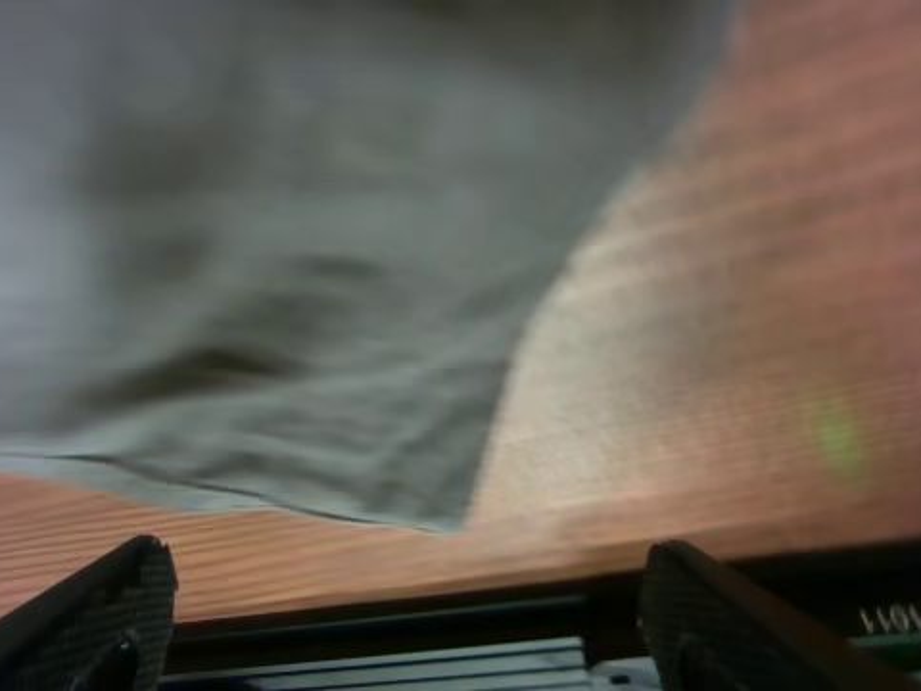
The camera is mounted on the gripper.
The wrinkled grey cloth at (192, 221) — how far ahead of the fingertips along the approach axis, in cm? I'd say 3.9 centimeters.
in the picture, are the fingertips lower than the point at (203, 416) Yes.
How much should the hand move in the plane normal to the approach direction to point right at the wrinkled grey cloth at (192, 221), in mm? It's 39 millimeters left and 44 millimeters up in the gripper's frame.
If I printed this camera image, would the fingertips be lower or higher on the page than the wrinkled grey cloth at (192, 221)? The fingertips are lower in the camera image.
